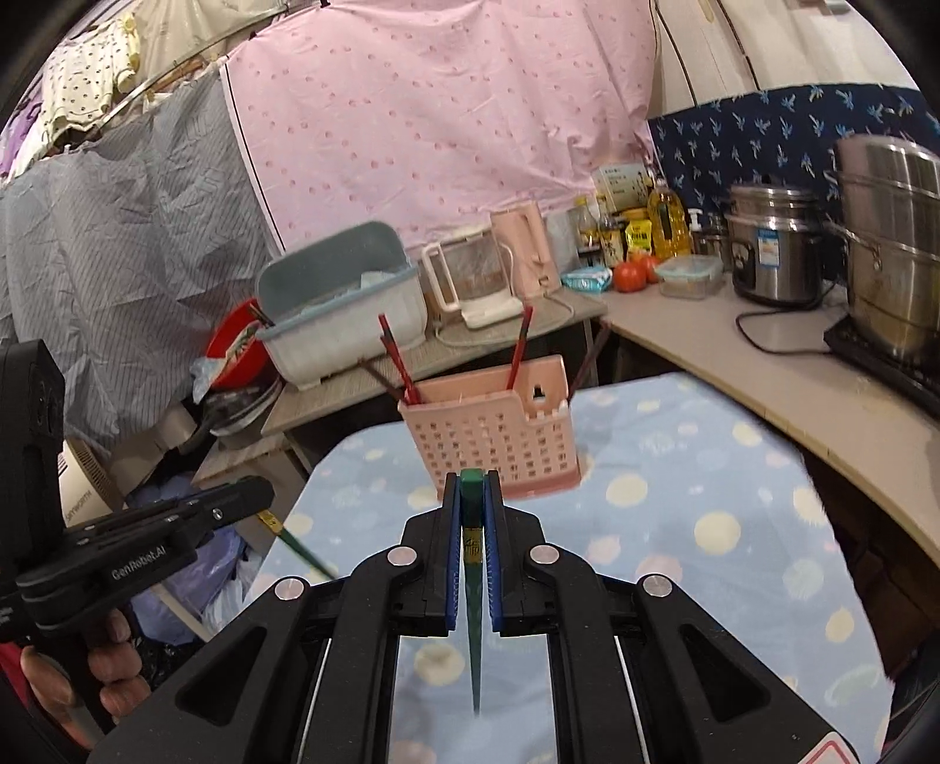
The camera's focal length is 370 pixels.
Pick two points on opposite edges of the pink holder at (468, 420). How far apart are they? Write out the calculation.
Real size ~ 17.9 cm
Edge pixels: (418, 449), (571, 420)
Apparent size = sqrt((571 - 418)**2 + (449 - 420)**2) = 156 px
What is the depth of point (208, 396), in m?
0.79
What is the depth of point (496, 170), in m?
0.92
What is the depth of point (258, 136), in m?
0.69
